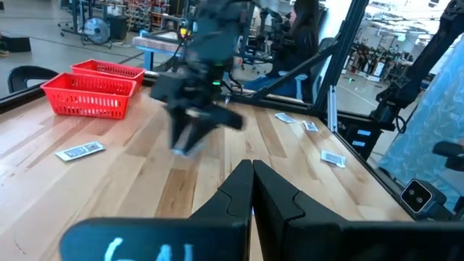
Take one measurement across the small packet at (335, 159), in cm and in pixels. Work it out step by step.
Physical size ≈ 5.4 cm
Opposite edges: (321, 155), (345, 162)
Size in the image = √((345 − 321)² + (162 − 155)²) = 25 px
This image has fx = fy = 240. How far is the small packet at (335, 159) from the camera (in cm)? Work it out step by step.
Depth = focal length × physical size / size in the image = 240 × 5.4 / 25 = 51.8 cm
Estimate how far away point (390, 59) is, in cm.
354.7
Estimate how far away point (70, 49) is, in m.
3.342
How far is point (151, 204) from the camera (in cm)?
30.9
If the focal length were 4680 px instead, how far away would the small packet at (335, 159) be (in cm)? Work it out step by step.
Depth = focal length × physical size / size in the image = 4680 × 5.4 / 25 = 1010.9 cm
